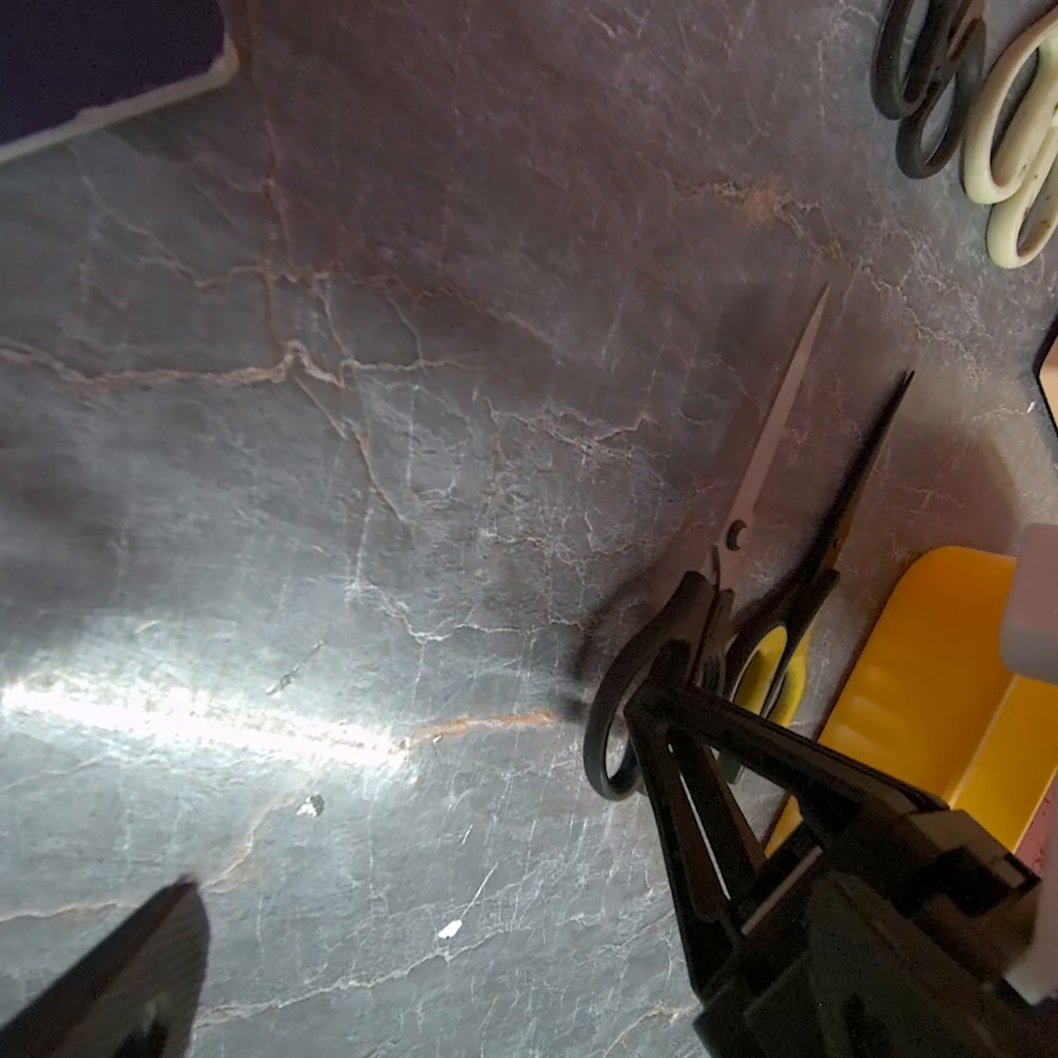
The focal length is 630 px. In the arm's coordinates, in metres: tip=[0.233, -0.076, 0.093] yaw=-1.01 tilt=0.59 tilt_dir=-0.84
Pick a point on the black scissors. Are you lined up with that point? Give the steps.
Black scissors: pixel (953, 36)
Going straight down, the gripper lands at: (326, 664)
Offset right in the picture ≈ 0.235 m
Offset up in the picture ≈ 0.158 m
Picture right, in the arm's axes = (cos(yaw), sin(yaw)) = (cos(-1.01), sin(-1.01)) = (0.532, -0.847)
Picture up, in the arm's axes = (-sin(yaw), cos(yaw)) = (0.847, 0.532)
Move = offset right × picture right + offset up × picture up = 0.235 × (0.532, -0.847) + 0.158 × (0.847, 0.532) = (0.259, -0.115) m
Target = tip + move = (0.233, -0.076) + (0.259, -0.115) = (0.492, -0.191) m
Length of the move = √(0.259² + (-0.115)²) = 0.283 m
Lined up (within 0.02 m)? 0.283 ≥ 0.02, so no
